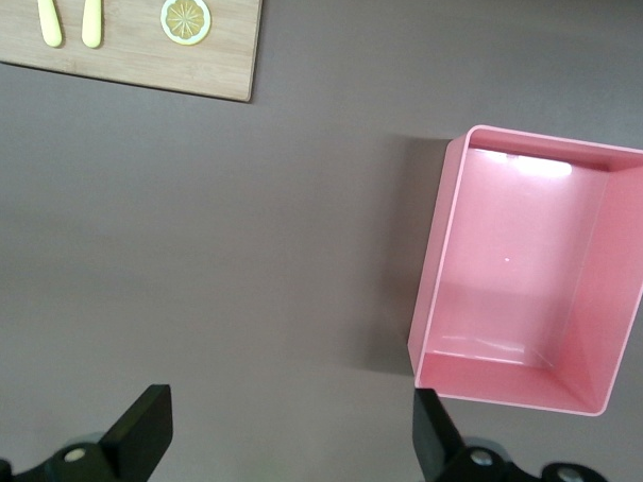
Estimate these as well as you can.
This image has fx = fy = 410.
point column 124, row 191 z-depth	55 cm.
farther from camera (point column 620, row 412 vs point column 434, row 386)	Point column 620, row 412.
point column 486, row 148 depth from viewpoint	53 cm.
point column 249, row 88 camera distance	52 cm.
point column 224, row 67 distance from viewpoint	51 cm.
